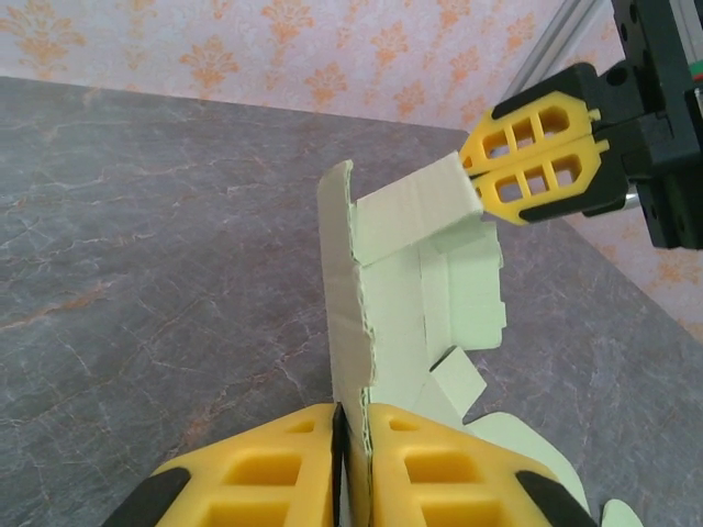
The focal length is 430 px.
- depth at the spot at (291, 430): 3.0 inches.
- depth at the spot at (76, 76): 15.3 inches.
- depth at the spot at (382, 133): 22.8 inches.
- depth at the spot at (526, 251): 19.4 inches.
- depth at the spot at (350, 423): 3.1 inches.
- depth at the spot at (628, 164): 5.8 inches.
